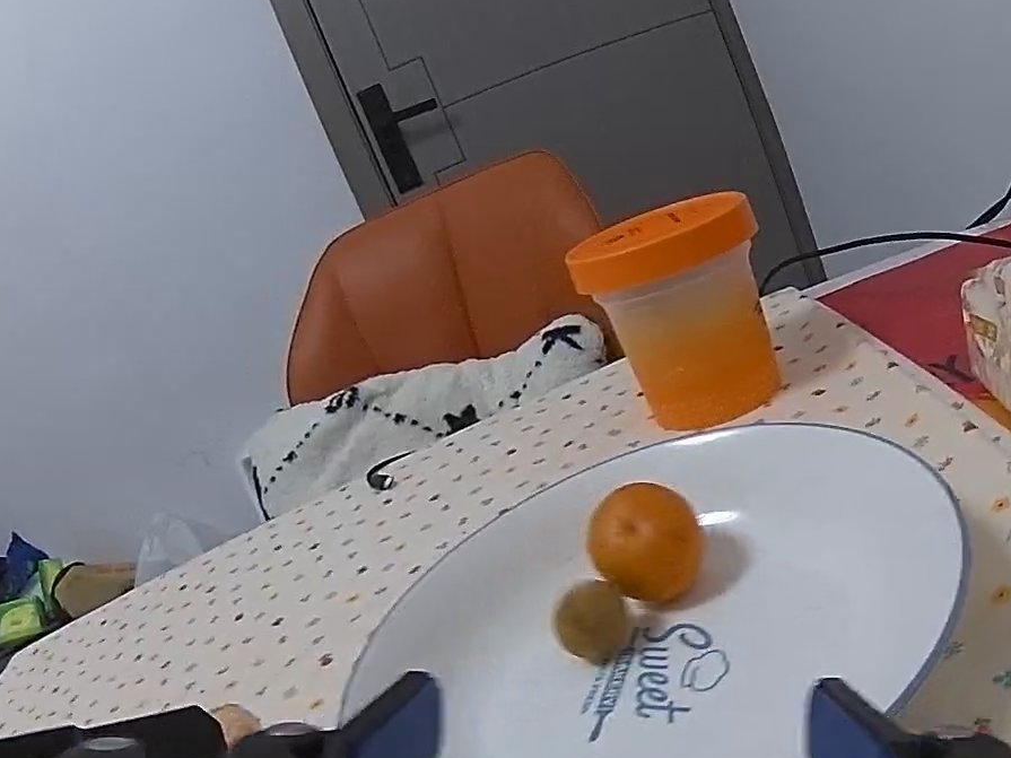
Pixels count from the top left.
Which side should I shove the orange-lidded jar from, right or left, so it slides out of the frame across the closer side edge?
left
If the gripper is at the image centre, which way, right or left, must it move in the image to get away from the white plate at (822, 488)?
left
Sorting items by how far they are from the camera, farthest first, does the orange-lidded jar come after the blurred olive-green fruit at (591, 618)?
no
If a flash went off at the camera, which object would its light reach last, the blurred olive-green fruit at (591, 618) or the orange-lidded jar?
the orange-lidded jar
